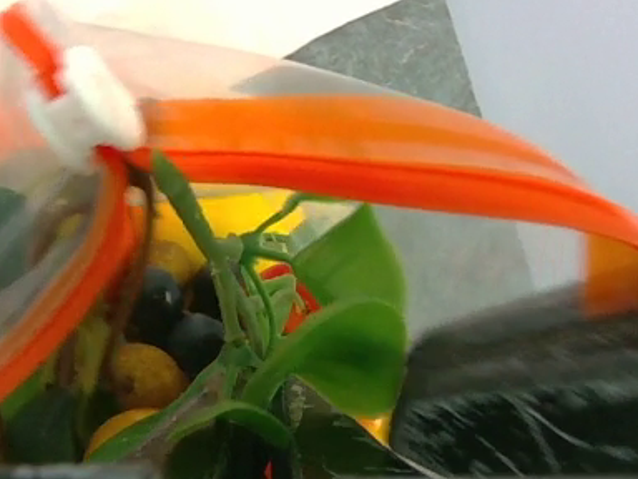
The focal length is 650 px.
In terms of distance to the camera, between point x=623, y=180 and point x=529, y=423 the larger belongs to point x=623, y=180.
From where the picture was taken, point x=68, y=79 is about 8.0 cm away.
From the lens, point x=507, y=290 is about 55.7 cm away.
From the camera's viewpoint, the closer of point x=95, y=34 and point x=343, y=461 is point x=343, y=461.
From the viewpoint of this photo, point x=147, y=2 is 32.8 cm away.
